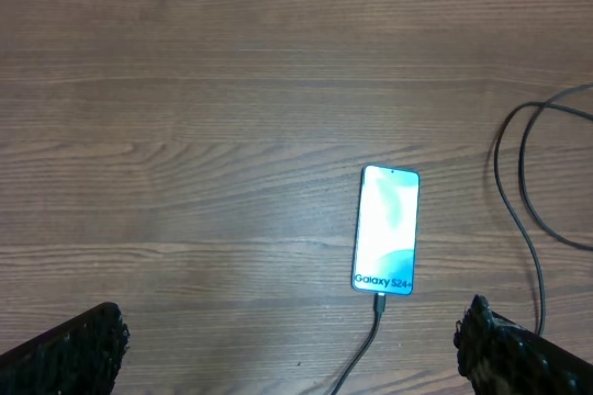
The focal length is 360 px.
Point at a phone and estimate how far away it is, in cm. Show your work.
Position in the image: (387, 228)
Endpoints: (382, 292), (390, 168)
Span in the image = √((390 − 382)² + (292 − 168)²) = 124 px
Real span ≈ 15.6 cm
Distance from the camera = focal length × real span ÷ span in the image = 360 × 15.6 ÷ 124 = 45.3 cm
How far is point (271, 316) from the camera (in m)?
0.419
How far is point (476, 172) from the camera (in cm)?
48.3
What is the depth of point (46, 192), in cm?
41.8
